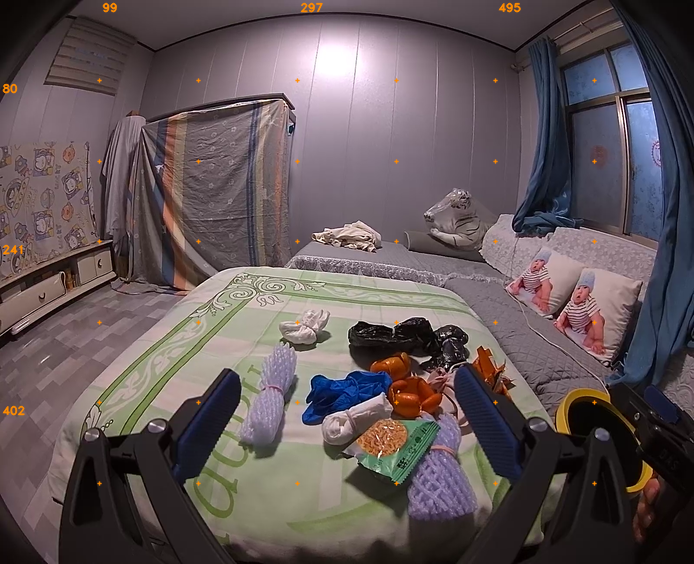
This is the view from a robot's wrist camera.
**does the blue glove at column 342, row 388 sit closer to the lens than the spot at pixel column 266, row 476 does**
No.

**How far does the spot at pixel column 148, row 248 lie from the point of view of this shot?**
About 2003mm.

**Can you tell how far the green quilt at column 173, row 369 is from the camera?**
About 330mm.

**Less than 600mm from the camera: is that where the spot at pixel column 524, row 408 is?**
Yes.

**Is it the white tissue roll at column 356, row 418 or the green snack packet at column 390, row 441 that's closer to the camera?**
The green snack packet.

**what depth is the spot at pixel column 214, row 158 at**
About 1757mm.

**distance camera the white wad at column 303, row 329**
About 457mm.

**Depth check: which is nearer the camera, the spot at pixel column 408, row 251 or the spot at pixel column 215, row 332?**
The spot at pixel column 215, row 332.

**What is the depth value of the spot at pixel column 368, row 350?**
About 455mm.

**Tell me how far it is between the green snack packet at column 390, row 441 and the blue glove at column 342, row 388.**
About 116mm.

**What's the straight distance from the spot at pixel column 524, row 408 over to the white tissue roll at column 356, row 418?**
About 261mm.

